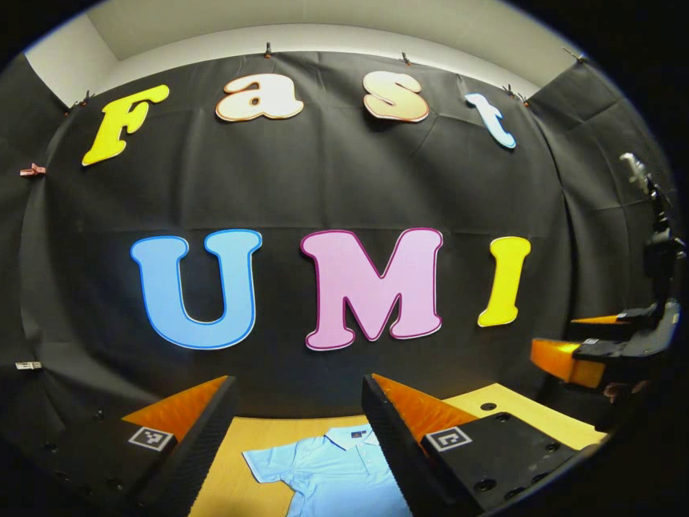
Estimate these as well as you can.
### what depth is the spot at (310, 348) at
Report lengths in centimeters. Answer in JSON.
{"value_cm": 57.3}

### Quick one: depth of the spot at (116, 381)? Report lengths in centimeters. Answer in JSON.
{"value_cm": 44.1}

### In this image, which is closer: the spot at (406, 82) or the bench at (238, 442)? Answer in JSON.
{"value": "bench at (238, 442)"}

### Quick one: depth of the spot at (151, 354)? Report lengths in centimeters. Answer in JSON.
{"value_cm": 48.0}

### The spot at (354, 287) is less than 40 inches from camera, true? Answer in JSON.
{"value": true}

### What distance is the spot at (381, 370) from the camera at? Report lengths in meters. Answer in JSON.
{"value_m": 0.624}

